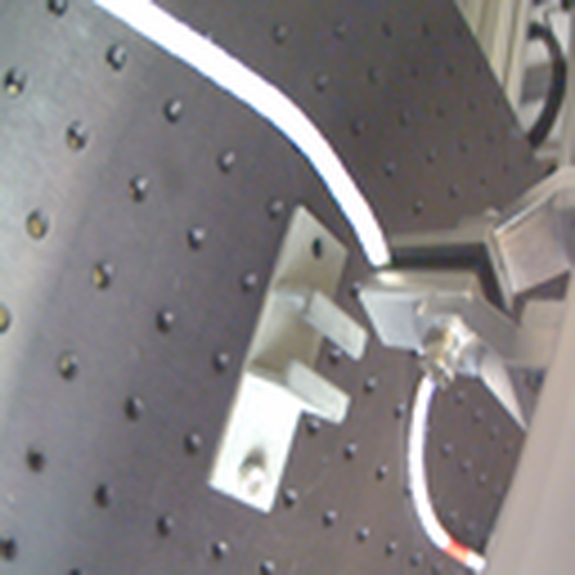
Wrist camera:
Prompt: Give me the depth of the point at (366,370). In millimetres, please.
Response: Approximately 215 mm

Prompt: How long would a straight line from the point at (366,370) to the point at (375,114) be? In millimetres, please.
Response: Approximately 92 mm

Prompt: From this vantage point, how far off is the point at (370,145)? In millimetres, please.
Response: Approximately 217 mm

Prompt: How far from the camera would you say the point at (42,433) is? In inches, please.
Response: Approximately 5.3 in

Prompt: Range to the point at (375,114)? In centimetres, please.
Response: Approximately 21.9 cm

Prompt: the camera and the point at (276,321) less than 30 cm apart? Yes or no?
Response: Yes

